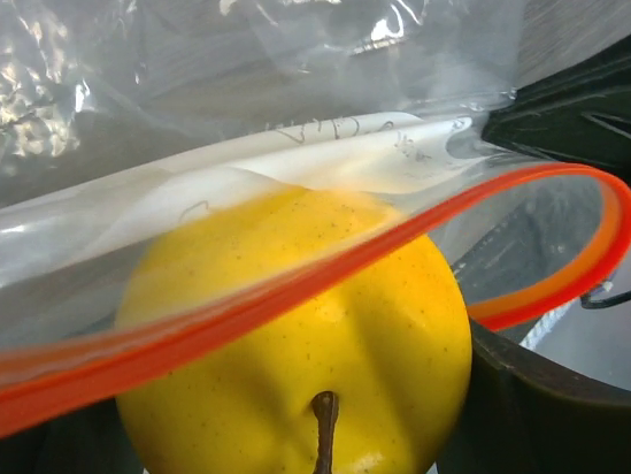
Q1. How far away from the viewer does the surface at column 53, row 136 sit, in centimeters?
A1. 15.6 cm

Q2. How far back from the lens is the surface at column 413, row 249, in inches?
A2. 3.6 in

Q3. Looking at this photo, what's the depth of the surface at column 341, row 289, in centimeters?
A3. 8.3 cm

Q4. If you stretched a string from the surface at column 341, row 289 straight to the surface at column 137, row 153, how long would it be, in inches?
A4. 4.9 in

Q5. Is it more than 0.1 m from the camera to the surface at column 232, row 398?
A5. Nope

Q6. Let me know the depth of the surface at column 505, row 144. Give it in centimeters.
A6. 19.6 cm

